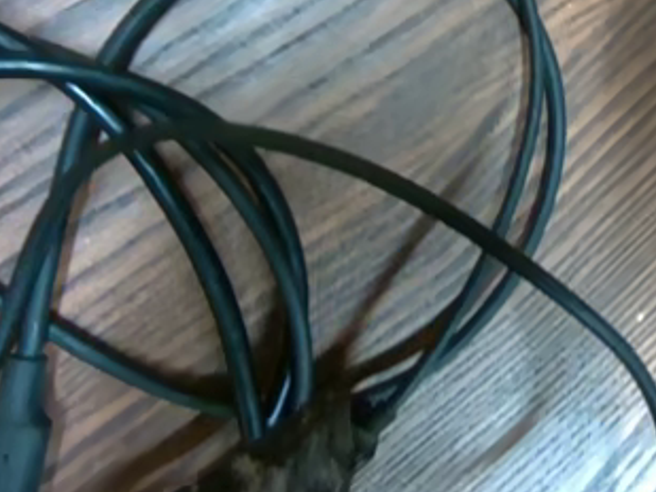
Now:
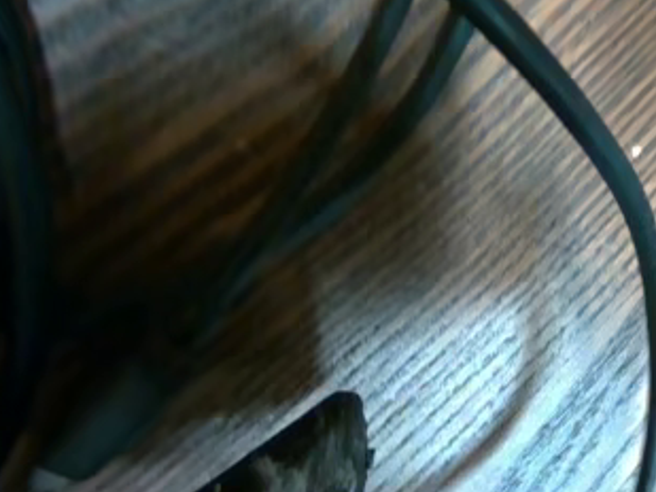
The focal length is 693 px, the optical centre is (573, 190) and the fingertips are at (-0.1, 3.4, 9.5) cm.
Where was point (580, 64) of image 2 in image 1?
[601, 265]
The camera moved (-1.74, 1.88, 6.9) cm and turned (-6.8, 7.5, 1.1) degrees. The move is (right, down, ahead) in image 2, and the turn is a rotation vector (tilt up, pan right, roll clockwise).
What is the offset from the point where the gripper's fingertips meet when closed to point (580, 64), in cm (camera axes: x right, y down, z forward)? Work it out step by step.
Match in image 1: (601, 265)
Lens distortion: small
Without the rotation = (601, 265) rotated by (6.8, -7.5, -1.1) degrees = (511, 183)
Parallax in y = 183 - 64 = 119 px
Pixels from centre = 183 - 190 = -7 px
Depth = (focal length * move down - pixels from centre * move ahead) / parallax = (693 * 1.88 - (-7) * 6.9) / 119 = (1302.84 - (-48.3)) / 119 = 1351.14 / 119 = 11.4 cm
Right of the camera = (x - centre x) * depth / focal length = (580 - 573) * 11.4 / 693 = 0.1 cm
Down from the camera = (y - centre y) * depth / focal length = (64 - 190) * 11.4 / 693 = -2.1 cm
Offset = (right, down, depth) - fingertips = (0.1, -2.1, 11.4) - (-0.1, 3.4, 9.5) = (0.2, -5.5, 1.9) cm
Between the fingers? no
